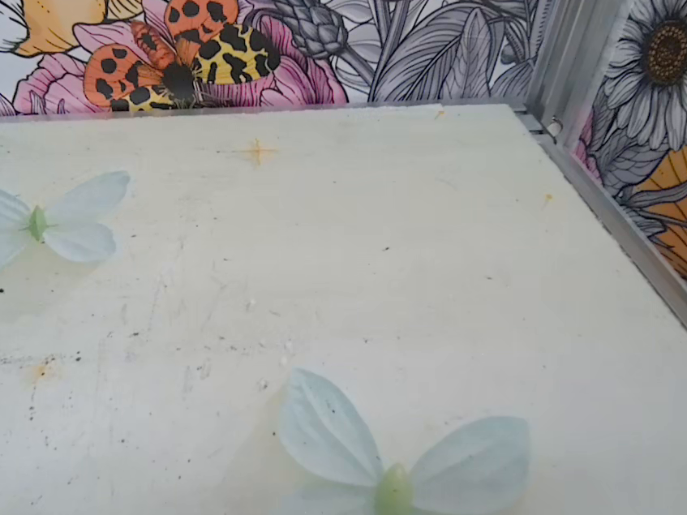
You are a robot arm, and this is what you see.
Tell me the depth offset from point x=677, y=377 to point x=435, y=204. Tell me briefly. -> Around 7.6 cm deeper.
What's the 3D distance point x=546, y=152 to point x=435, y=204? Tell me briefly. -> Close to 10.6 cm.
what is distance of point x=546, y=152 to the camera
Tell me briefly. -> The camera is 39.6 cm from point x=546, y=152.
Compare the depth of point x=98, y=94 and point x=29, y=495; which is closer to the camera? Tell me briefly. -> Point x=29, y=495 is closer.
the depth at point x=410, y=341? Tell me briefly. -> Close to 26.5 cm.
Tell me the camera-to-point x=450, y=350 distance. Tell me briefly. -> Close to 26.4 cm.
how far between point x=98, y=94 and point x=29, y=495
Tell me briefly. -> Roughly 31.5 cm.
